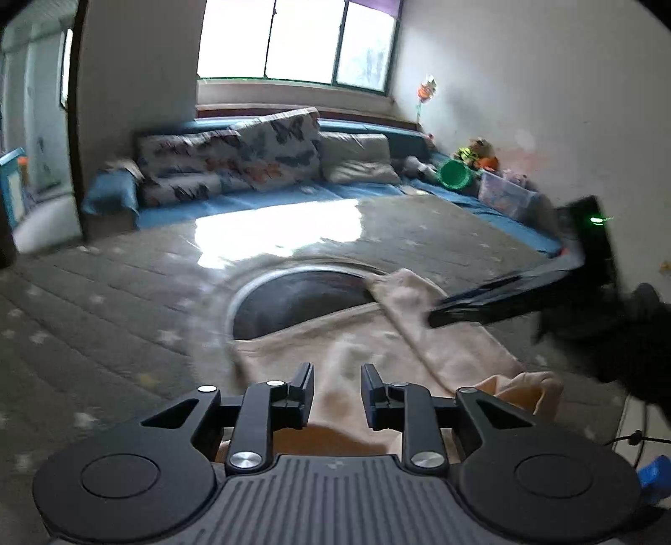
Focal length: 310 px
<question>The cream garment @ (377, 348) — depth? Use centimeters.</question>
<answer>31.6</answer>
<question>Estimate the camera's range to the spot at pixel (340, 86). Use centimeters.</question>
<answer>247.1</answer>
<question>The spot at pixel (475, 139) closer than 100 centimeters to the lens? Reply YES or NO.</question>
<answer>NO</answer>
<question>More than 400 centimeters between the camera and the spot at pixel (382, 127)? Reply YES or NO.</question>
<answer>NO</answer>
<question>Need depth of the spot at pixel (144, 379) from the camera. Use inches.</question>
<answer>10.0</answer>
